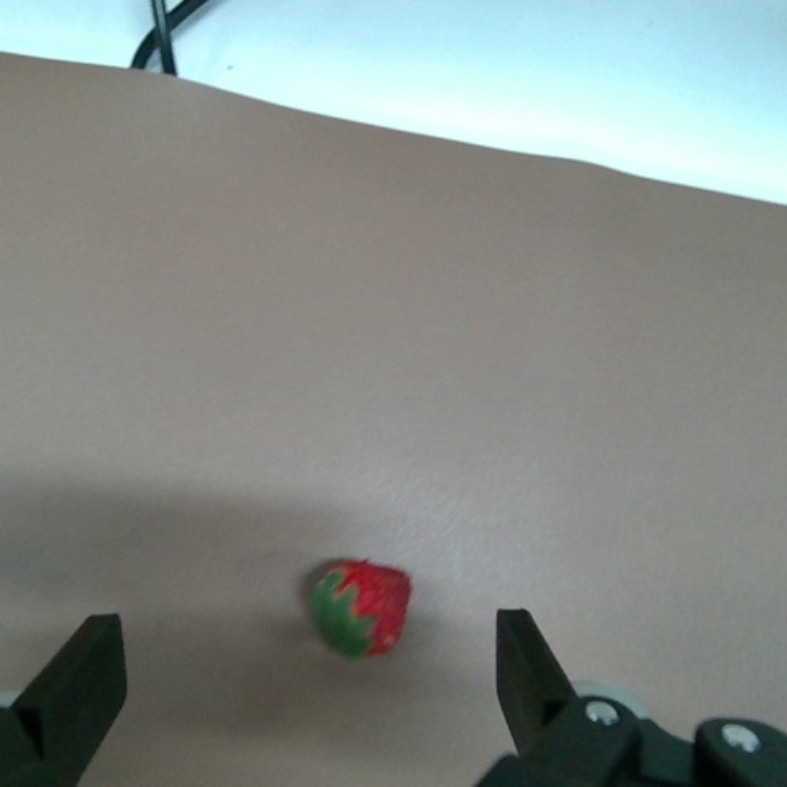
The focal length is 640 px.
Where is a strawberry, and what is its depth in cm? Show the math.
Location: (363, 607)
Endpoints: (309, 597), (405, 619)
Span in the image = √((405 - 309)² + (619 - 597)²) = 98 px
Actual span ≈ 3.2 cm
Distance from the camera = focal length · actual span / span in the image = 640 · 3.2 / 98 = 20.9 cm
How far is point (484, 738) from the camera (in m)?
0.217
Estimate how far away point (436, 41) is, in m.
0.285
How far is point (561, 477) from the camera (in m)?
0.240
